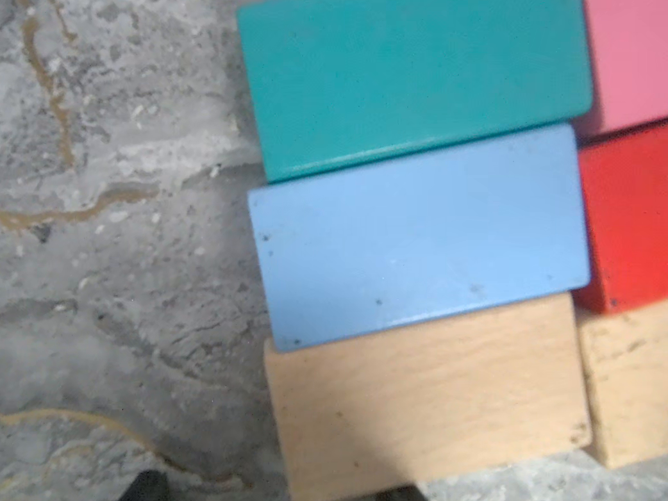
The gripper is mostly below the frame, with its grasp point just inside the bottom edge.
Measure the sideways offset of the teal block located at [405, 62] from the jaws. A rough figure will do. right 2 centimetres
